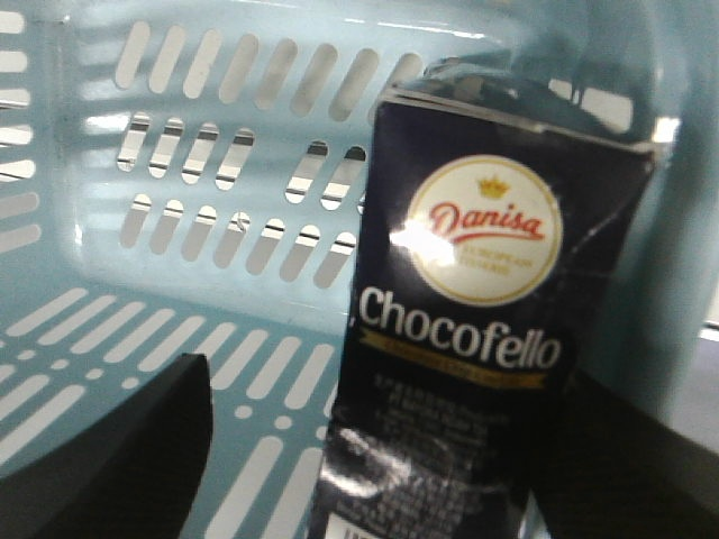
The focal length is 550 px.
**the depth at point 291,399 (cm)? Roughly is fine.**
23

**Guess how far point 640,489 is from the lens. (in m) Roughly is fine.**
0.07

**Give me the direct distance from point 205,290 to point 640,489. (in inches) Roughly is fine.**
10

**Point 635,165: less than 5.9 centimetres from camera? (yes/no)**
No

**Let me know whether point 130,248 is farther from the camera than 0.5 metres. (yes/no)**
No

